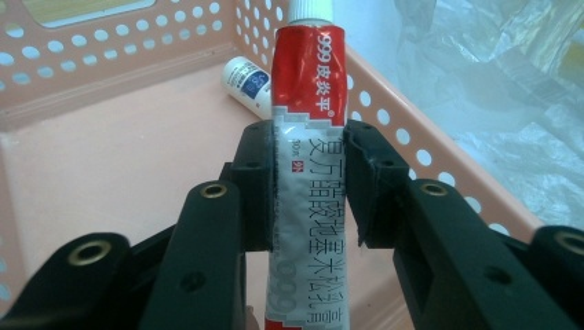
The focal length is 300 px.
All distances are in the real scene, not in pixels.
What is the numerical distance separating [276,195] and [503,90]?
28.1 centimetres

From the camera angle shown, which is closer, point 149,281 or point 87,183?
point 149,281

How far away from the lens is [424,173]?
0.491ft

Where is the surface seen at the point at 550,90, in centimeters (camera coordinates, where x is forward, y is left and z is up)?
(28.1, -24.6, 7.1)

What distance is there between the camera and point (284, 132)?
0.318 ft

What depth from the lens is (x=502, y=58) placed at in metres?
0.300

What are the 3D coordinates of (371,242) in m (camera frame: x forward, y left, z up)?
(0.084, -0.023, -0.022)

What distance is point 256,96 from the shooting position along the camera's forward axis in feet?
0.707

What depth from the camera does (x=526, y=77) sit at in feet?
0.940

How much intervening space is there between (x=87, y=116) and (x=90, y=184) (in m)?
0.062

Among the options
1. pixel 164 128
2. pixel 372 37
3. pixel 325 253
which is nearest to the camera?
pixel 325 253

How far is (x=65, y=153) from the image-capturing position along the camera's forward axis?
0.667ft

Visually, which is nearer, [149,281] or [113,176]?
[149,281]

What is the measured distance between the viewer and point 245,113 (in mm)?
238

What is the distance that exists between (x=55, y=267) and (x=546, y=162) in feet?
1.009

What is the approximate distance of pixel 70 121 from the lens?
21.8 centimetres

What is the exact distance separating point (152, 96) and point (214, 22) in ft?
0.276
